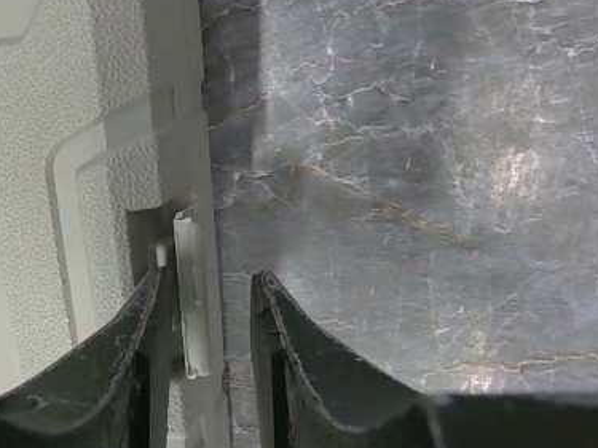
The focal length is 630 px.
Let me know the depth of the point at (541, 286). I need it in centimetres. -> 17.4 cm
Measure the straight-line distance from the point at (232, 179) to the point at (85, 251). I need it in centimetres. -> 5.3 cm
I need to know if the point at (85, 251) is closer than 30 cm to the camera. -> yep
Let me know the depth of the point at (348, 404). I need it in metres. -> 0.076 m
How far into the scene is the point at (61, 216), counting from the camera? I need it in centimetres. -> 14.2 cm
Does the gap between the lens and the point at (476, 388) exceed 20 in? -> nope
